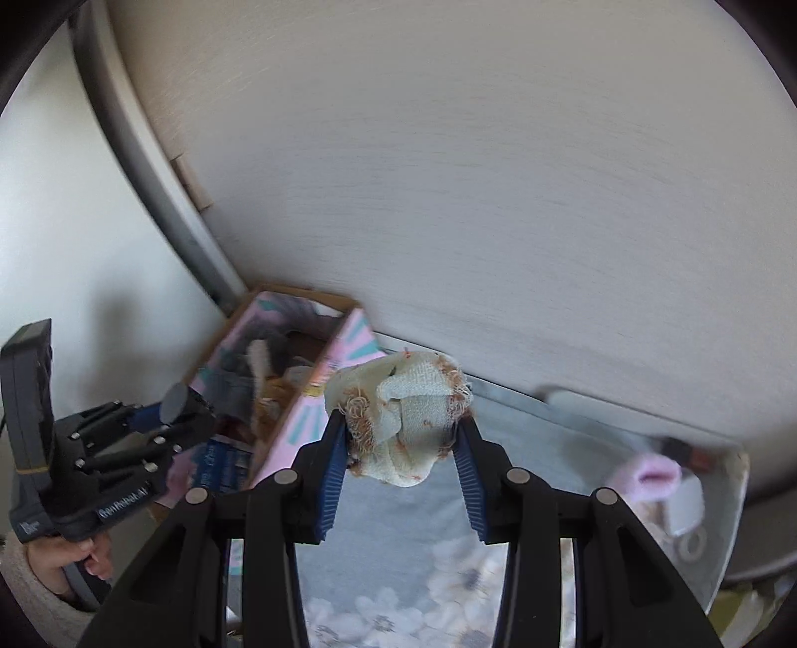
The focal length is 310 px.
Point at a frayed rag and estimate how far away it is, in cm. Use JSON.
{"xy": [398, 413], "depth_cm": 10.7}
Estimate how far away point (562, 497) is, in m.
0.065
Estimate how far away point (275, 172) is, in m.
0.217
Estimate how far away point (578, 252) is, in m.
0.152
